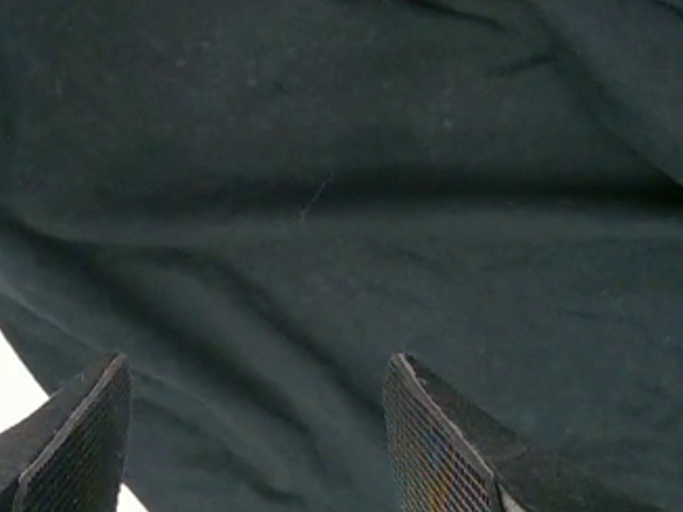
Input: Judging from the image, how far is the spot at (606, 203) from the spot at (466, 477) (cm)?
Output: Approx. 17.1 cm.
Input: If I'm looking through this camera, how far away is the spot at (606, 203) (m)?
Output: Approx. 0.252 m.
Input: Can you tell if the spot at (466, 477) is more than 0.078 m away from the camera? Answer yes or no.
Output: Yes.
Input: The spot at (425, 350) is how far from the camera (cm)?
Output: Approx. 27.0 cm.
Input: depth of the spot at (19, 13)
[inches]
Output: Approx. 8.9 in.
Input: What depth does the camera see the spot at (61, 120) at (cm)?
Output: Approx. 23.5 cm.
